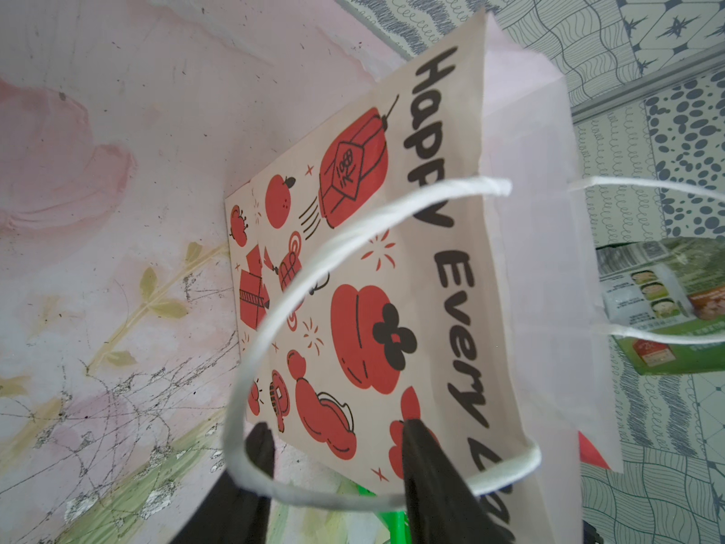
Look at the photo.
The spot at <386, 314> has a depth from the camera of 14 centimeters.
The spot at <28, 135> has a depth from the camera of 21 centimeters.
The spot at <612, 87> has a depth from the camera of 72 centimeters.
The spot at <213, 293> has a depth from the camera of 29 centimeters.
The spot at <418, 109> has a depth from the camera of 12 centimeters.
The spot at <695, 76> has a depth from the camera of 65 centimeters.
From where the picture was taken, the spot at <281, 455> is about 32 centimeters away.
